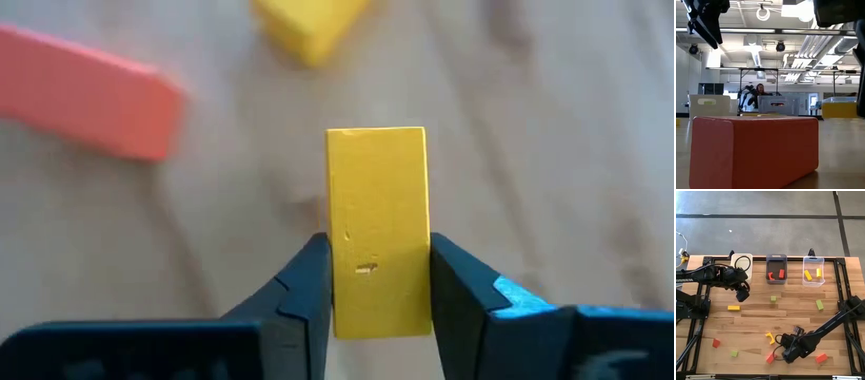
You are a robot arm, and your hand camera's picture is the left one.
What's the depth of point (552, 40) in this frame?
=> 14.2 centimetres
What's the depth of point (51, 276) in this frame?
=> 13.5 centimetres
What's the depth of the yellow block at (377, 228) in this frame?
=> 9.4 centimetres
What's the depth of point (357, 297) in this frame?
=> 9.3 centimetres
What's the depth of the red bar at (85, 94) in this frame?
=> 10.6 centimetres
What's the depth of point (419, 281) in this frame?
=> 9.3 centimetres
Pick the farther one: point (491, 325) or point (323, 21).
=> point (323, 21)
